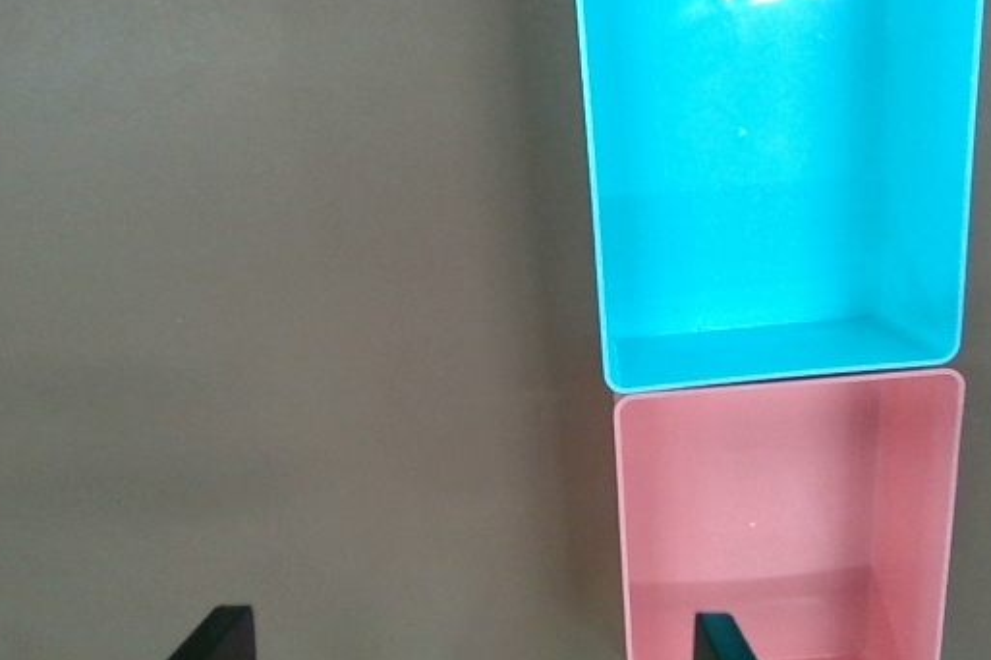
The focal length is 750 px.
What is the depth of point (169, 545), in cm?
65.7
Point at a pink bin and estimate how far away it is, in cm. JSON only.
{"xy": [787, 549], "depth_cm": 66.0}
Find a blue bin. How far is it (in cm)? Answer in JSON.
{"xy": [777, 141], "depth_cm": 56.3}
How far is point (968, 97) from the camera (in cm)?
45.8
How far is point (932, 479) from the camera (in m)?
0.562
